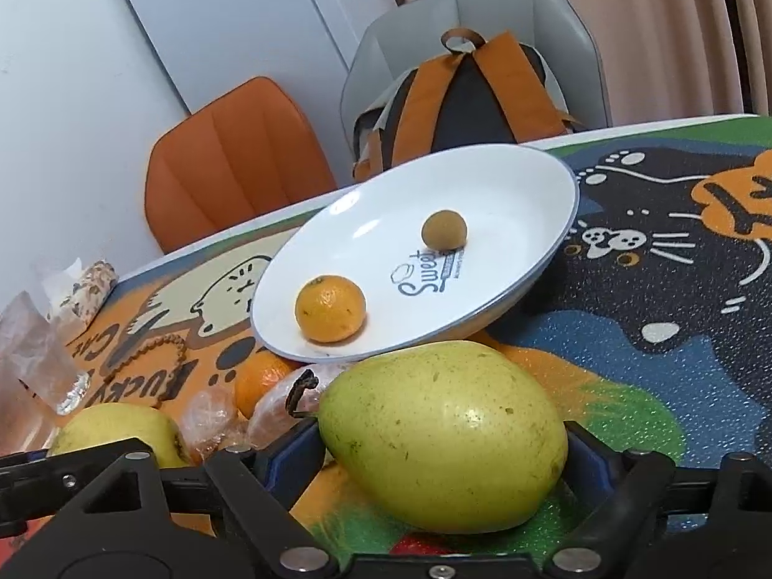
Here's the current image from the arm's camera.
(1) Pushing the plate at (516, 199) rightward: does that bring it nearer the image centre?
Solution: no
(2) If the green pear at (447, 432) were moved to exactly where the little brown round fruit at (444, 233) is, would it look smaller in the photo?
Solution: yes
(3) If only a small saucer is free to put one down on, which would fit on it less easily, the green pear or the little brown round fruit at (444, 233)?
Solution: the green pear
(4) If the photo were flipped upside down, which of the green pear or the little brown round fruit at (444, 233) would end up nearer the top edge?
Solution: the green pear
(5) If held right in front of the wrist camera, which would block less of the view, the little brown round fruit at (444, 233) or the green pear?
Solution: the little brown round fruit
(6) If the camera fired its flash, would the green pear catch less of that light than the little brown round fruit at (444, 233)?
Solution: no
